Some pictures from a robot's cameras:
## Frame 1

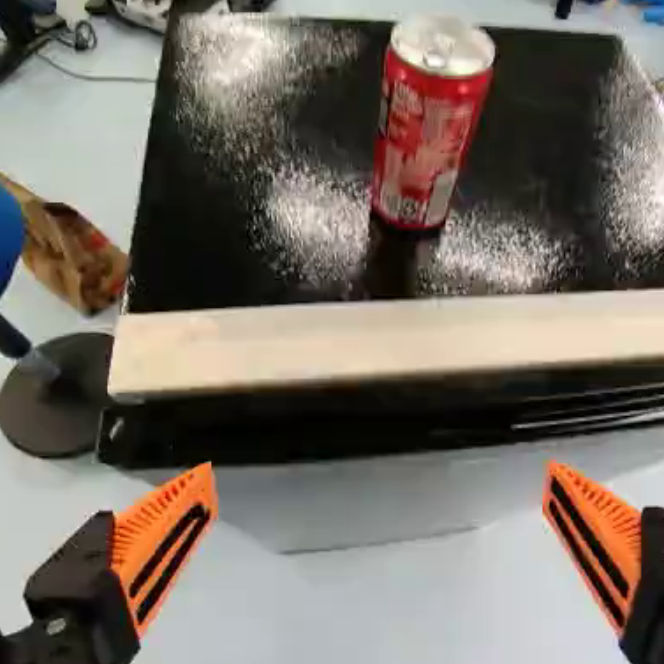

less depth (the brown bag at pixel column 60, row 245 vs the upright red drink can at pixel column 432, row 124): upright red drink can
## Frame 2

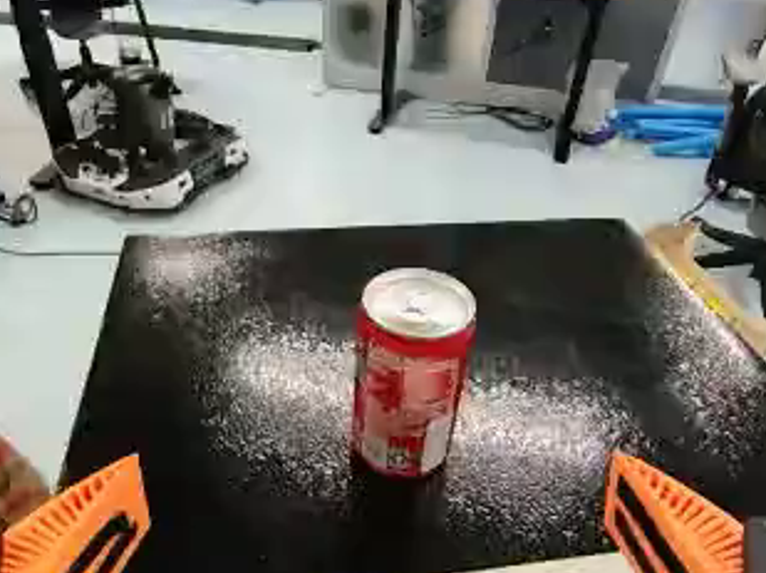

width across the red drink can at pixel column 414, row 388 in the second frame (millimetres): 54
